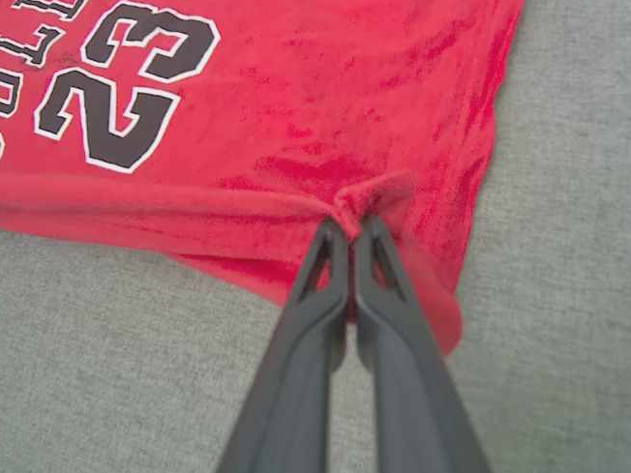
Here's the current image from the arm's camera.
Input: When you look at this photo, can you tell me which of the two, pixel 187,48 or pixel 29,381, is positioned farther away from the camera that took it?
Output: Pixel 187,48
Input: When you look at this photo, can you tell me which of the two, pixel 190,23 or pixel 113,433, is positioned farther away from the camera that took it?
Output: Pixel 190,23
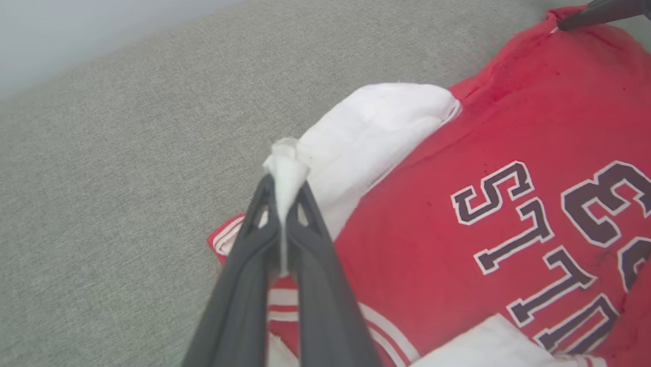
Input: When you look at this photo, can you tell me which of the two, pixel 633,7 or pixel 188,7, is positioned farther away from the camera that took it?
Output: Pixel 188,7
Input: When you look at this photo, can you tell me which of the two, pixel 129,33 or pixel 142,190, is positioned farther away from the camera that took it?
Output: Pixel 129,33
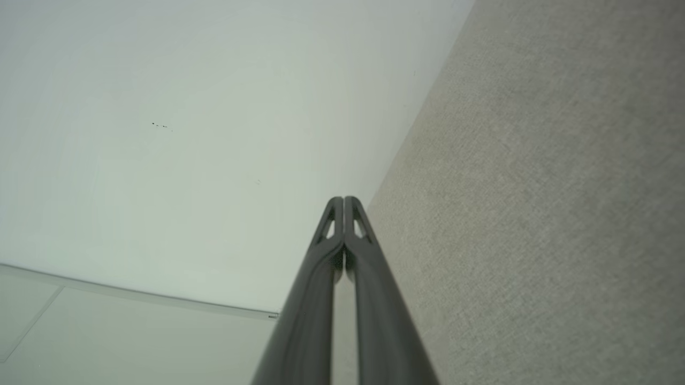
Input: When you look at this photo, can you tell me which of the two, pixel 368,66 or pixel 553,170, is positioned farther away from the camera that took it?
Output: Pixel 368,66
Input: When you look at this photo, can you tell me which of the two, pixel 569,255 or pixel 426,188, is positioned farther away from the camera that took it?
Output: Pixel 426,188
